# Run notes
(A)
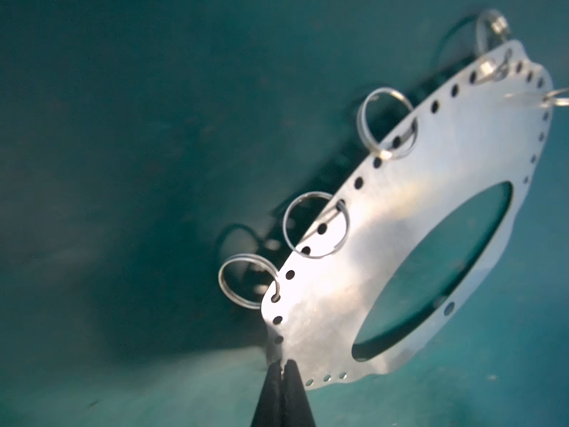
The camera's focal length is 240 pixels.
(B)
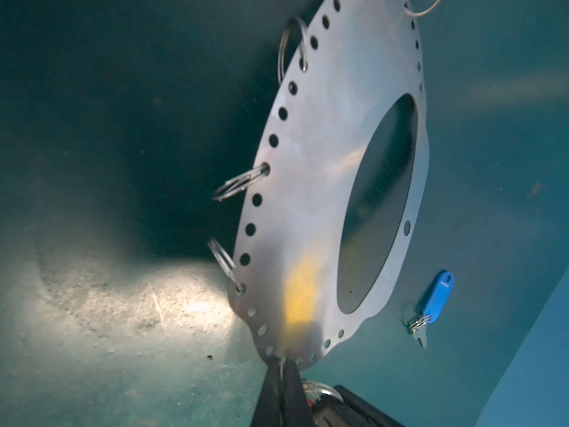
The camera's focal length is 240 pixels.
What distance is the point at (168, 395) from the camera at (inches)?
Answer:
Somewhere near 4.8 inches.
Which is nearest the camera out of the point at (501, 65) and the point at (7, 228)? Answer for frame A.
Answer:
The point at (7, 228) is in front.
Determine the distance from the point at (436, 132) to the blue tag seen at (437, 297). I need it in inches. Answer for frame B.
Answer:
Somewhere around 5.6 inches.
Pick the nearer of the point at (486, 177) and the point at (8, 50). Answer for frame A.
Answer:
The point at (8, 50), it seems.
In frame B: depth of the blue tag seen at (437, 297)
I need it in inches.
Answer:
Roughly 8.6 inches from the viewpoint.
